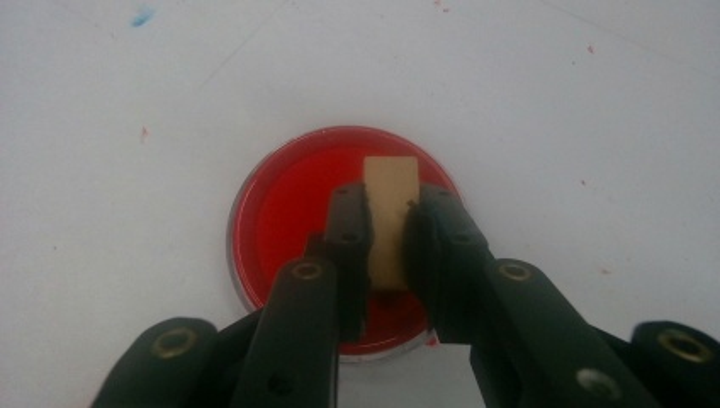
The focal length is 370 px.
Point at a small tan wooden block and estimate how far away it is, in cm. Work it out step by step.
Pixel: (391, 172)
Opposite edges: (391, 157), (391, 289)
Span in the image = 289 − 157 = 132 px
True span ≈ 3.4 cm
Depth = focal length × true span / span in the image = 370 × 3.4 / 132 = 9.5 cm
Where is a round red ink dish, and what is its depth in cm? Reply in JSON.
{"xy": [316, 164], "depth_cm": 12.7}
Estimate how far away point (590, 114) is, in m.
0.16
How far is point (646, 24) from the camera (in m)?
0.18
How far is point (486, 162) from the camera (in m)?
0.15
